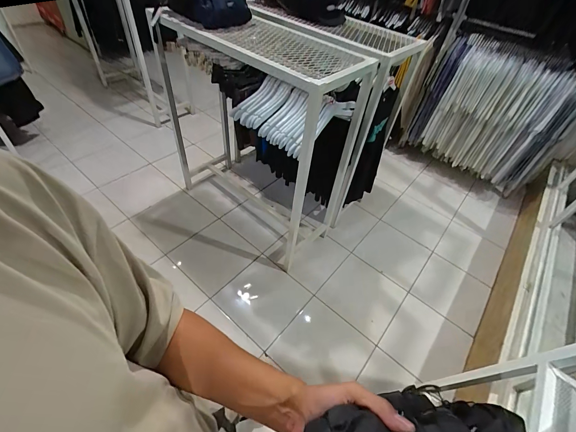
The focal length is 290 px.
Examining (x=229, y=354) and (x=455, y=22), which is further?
(x=455, y=22)

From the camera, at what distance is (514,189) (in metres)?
2.140

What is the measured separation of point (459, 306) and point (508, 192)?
115.1 cm

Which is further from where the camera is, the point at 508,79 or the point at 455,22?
the point at 455,22

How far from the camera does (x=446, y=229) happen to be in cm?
203.4

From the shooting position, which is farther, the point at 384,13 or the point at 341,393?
the point at 384,13

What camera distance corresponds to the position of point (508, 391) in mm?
1052

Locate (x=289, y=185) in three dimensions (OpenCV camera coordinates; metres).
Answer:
(0.009, -0.221, 2.030)

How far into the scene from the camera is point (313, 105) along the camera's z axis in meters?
1.084

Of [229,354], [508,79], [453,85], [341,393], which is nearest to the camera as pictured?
[341,393]

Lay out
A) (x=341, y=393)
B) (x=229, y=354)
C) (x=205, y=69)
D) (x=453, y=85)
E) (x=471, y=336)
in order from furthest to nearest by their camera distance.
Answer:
(x=453, y=85) > (x=471, y=336) > (x=205, y=69) > (x=229, y=354) > (x=341, y=393)

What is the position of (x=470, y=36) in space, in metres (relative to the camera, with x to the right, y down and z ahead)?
(1.254, -1.235, 1.925)

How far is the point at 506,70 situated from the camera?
70.69 inches

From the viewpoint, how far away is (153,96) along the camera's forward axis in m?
2.410

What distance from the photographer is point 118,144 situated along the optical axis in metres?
2.284

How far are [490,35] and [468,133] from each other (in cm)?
63.8

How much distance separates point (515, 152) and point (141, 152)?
2692 mm

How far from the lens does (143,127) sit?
2.404m

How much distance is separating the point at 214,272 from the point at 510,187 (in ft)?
7.309

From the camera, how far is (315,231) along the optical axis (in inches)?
70.36

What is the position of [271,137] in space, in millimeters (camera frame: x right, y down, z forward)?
(-68, -315, 1135)

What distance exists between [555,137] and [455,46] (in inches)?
34.81

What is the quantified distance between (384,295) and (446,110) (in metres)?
1.477
